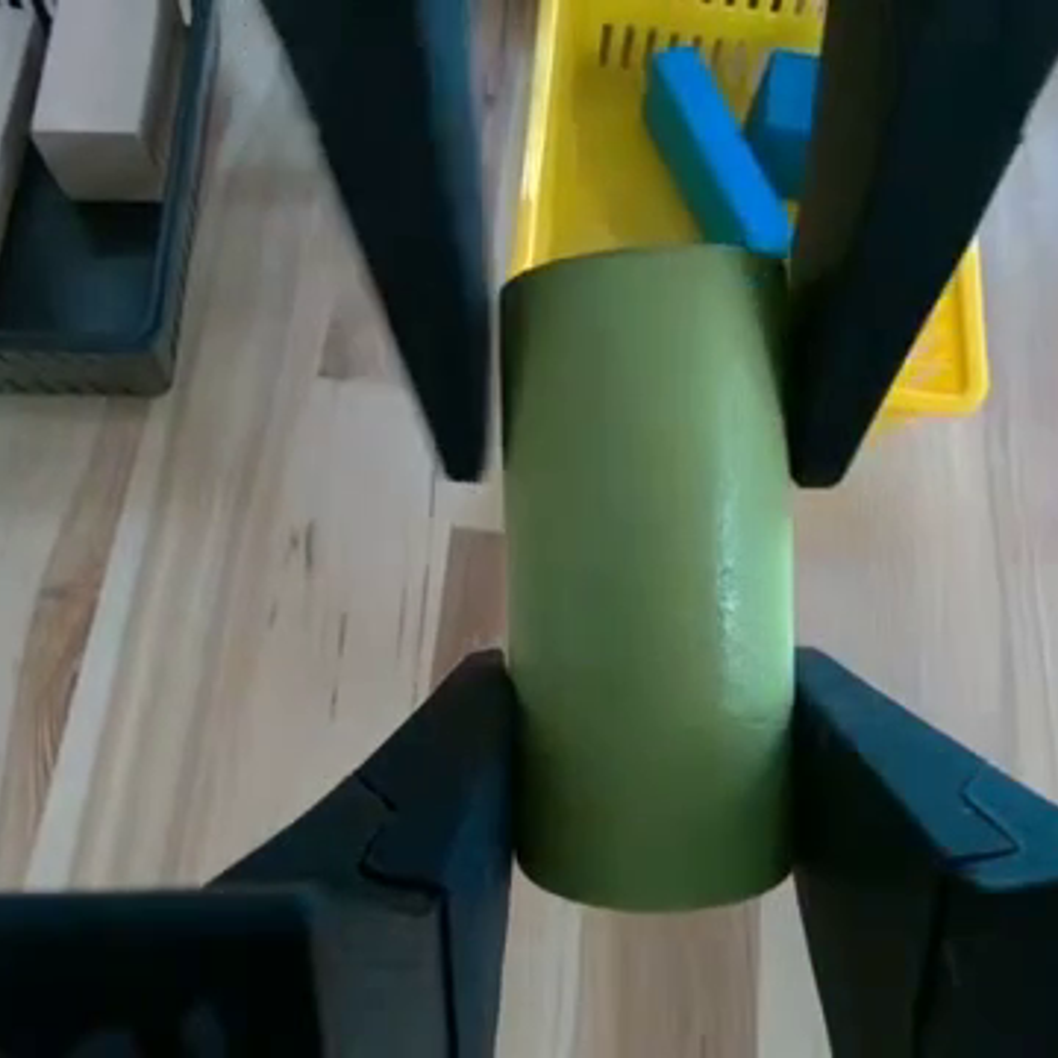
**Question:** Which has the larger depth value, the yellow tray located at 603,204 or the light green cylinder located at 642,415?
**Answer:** The yellow tray.

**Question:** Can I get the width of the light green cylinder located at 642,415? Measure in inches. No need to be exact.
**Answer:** 1 in.

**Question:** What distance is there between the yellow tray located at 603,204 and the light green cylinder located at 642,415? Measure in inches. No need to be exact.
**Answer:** 9 in.

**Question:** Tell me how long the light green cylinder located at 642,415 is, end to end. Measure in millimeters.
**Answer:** 61 mm.

